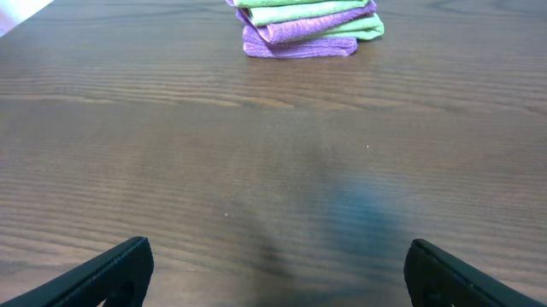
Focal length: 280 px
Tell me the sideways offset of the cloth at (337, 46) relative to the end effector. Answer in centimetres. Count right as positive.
8.0
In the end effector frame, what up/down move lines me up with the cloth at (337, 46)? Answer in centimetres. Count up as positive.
4.0
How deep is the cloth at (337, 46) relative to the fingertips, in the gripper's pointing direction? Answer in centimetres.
31.4
